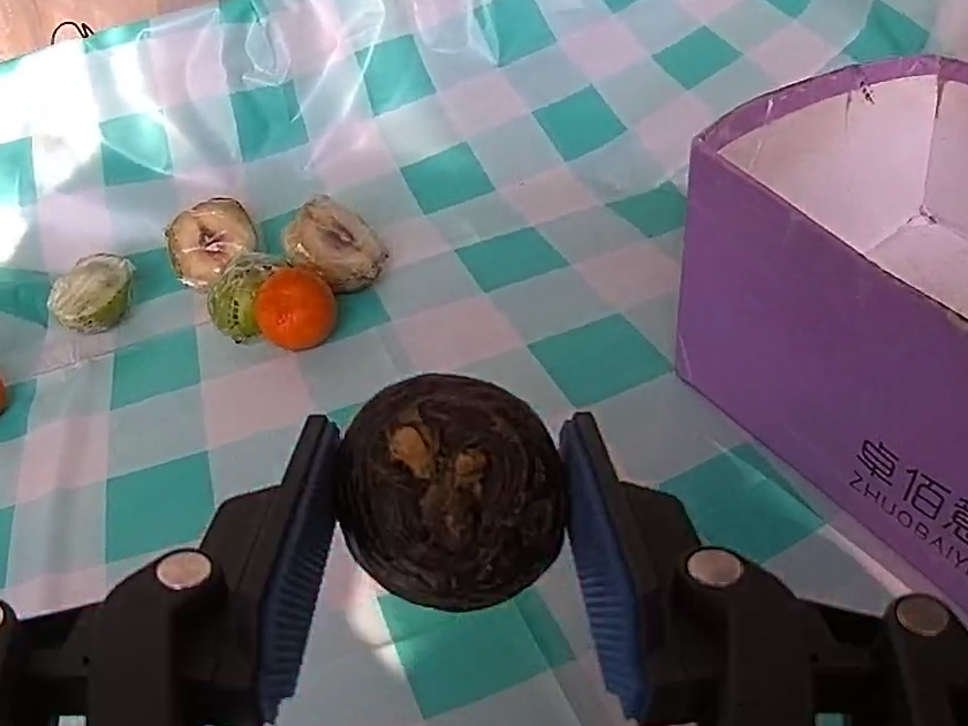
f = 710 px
Tell me the distance between the plastic-wrapped green fruit at (x=88, y=296) and the small orange at (x=293, y=307). A rough figure will do.
=> The distance from the plastic-wrapped green fruit at (x=88, y=296) to the small orange at (x=293, y=307) is 16 cm.
Not the length, the width: how wide is the small orange at (x=293, y=307)? A rough figure will do.
=> The true width of the small orange at (x=293, y=307) is 4 cm.
i need the depth for the dark wrinkled fruit at (x=453, y=478)
A rough figure will do.
=> The camera is separated from the dark wrinkled fruit at (x=453, y=478) by 10 cm.
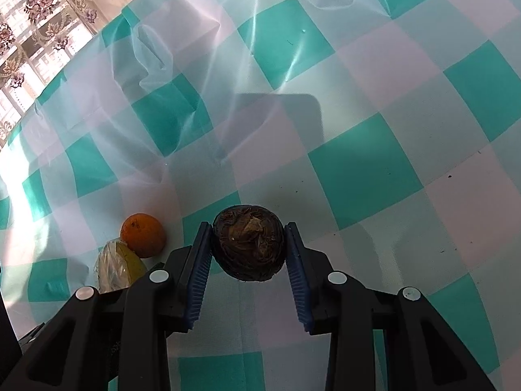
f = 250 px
Not the length, the width: how wide is the dark fruit at (x=249, y=235)? A rough figure will do.
=> The true width of the dark fruit at (x=249, y=235) is 3 cm.
i need the depth for the dark fruit at (x=249, y=235)
A rough figure will do.
=> The camera is separated from the dark fruit at (x=249, y=235) by 10 cm.
